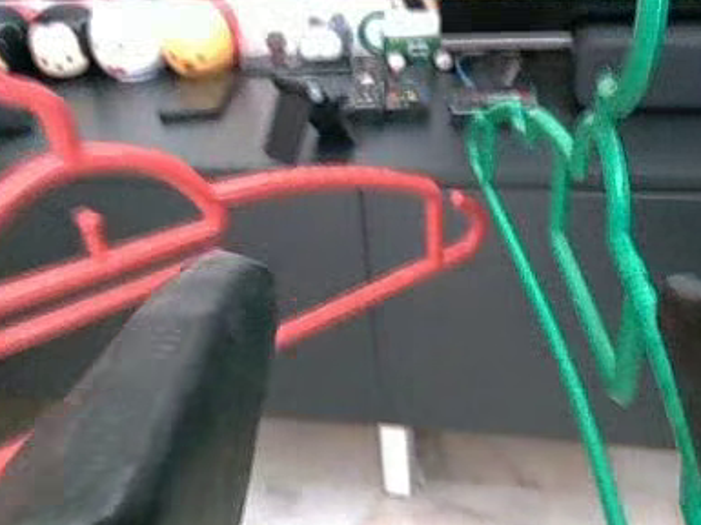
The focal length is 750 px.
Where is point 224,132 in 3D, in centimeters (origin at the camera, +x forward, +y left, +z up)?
(84.5, 14.0, 14.7)

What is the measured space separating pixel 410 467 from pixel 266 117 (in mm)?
526

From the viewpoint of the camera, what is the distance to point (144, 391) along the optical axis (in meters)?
0.067

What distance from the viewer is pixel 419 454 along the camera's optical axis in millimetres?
1142

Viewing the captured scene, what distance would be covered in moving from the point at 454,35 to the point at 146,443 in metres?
0.882

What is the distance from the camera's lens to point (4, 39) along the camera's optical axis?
106.8 cm

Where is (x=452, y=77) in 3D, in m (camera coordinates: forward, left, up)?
(0.916, -0.129, 0.232)

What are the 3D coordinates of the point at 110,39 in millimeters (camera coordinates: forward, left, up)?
(1023, 323, 302)

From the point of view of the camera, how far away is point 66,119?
0.737 ft

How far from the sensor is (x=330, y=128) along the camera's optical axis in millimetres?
773

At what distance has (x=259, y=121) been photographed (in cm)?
87.1

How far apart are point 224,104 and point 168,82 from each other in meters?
0.154

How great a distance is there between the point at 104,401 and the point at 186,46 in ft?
3.285

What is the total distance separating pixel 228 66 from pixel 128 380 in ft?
3.347

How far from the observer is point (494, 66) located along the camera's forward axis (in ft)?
2.932

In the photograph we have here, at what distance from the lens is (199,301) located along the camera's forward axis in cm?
8.0

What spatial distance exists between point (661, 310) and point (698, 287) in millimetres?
12

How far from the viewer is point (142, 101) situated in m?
0.965
